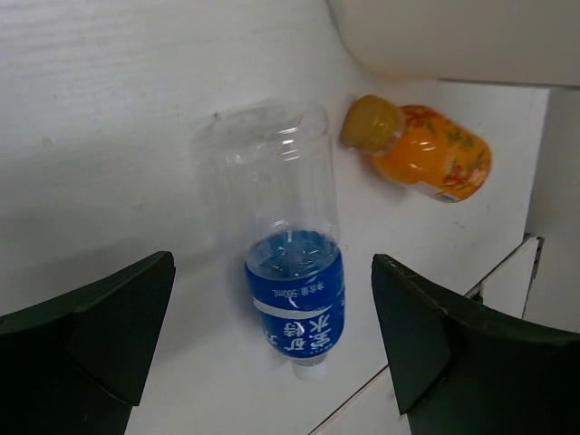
Input: To group a napkin with the labelled bottle at x=420, y=149, which side of the photo, right or left, should it be placed on?
Output: right
Input: Is the blue-labelled bottle at x=275, y=145's pixel column index in the image higher than the labelled bottle at x=420, y=149's?
Output: no
